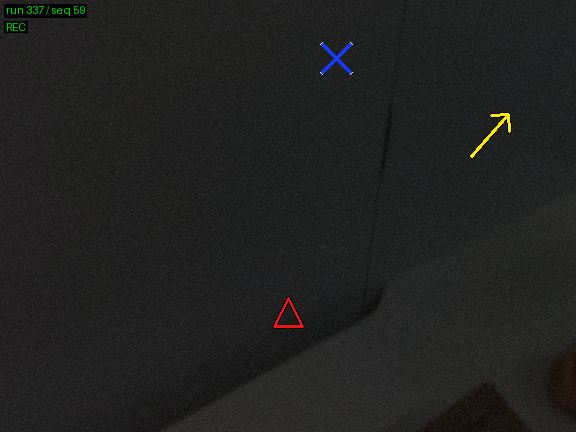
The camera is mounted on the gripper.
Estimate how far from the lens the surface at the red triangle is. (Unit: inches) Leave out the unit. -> 16.2
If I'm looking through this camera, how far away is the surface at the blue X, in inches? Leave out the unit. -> 13.2
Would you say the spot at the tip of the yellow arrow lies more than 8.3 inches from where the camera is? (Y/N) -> Y
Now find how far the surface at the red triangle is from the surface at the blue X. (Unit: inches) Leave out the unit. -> 7.3
